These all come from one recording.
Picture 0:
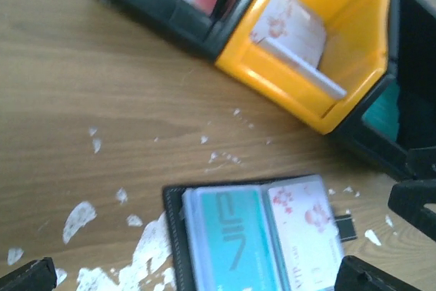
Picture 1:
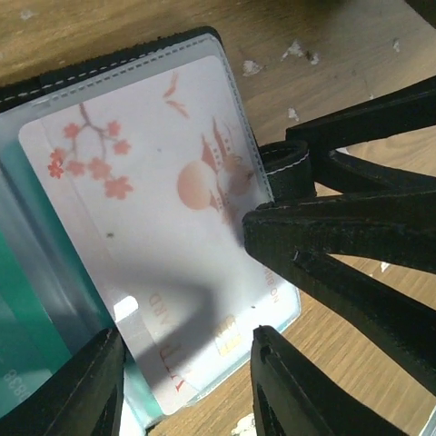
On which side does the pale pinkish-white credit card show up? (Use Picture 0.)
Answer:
right
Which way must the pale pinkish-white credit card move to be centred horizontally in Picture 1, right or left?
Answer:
right
